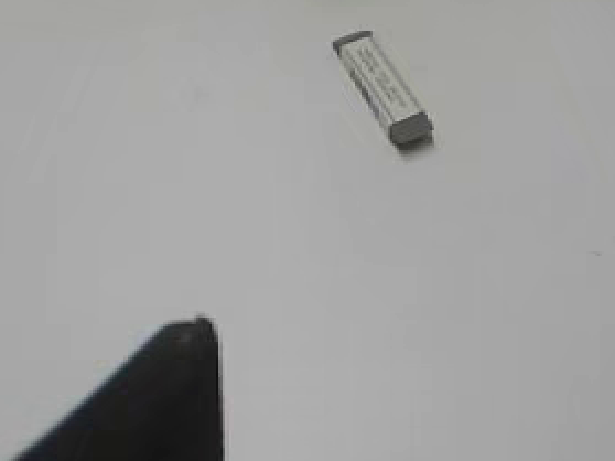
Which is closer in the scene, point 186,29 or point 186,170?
point 186,170

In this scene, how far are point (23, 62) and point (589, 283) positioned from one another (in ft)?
0.80

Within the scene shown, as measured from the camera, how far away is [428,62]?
0.44 metres

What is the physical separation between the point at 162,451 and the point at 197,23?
1.235 feet

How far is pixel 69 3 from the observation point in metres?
0.47

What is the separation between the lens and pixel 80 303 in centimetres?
39.2

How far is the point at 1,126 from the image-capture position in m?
0.43

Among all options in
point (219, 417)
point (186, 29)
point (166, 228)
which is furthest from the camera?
point (186, 29)

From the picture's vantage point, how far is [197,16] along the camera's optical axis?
0.46 meters

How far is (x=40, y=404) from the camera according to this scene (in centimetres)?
37.3

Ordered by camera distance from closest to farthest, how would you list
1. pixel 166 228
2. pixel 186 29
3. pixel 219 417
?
1. pixel 219 417
2. pixel 166 228
3. pixel 186 29

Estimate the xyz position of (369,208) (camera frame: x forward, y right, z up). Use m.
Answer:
(0.405, 0.023, 0.008)

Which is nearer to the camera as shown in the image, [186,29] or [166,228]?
[166,228]

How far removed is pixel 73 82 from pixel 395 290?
160mm

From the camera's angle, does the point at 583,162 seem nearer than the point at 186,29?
Yes

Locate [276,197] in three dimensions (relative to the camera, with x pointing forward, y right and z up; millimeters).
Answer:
(410, -12, 12)

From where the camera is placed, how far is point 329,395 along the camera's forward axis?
36.7 centimetres

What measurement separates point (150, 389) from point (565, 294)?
29.7 centimetres

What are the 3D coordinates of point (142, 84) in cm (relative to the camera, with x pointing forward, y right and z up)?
(44.3, -6.7, 5.9)

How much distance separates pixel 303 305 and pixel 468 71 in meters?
0.12

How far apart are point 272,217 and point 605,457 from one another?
144 mm

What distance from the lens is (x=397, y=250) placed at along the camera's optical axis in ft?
1.30

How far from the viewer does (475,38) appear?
447 millimetres
